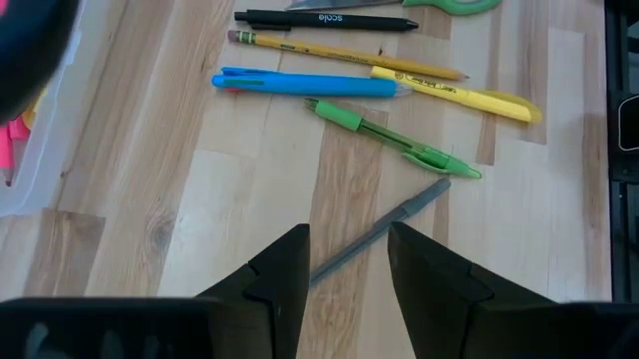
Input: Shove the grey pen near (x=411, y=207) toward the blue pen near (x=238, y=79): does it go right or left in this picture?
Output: Left
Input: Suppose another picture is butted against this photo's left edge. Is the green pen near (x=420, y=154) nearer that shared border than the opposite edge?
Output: No
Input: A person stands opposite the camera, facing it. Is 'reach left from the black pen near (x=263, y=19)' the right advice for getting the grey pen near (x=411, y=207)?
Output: Yes
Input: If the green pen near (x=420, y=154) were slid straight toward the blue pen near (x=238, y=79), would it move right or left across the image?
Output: Left
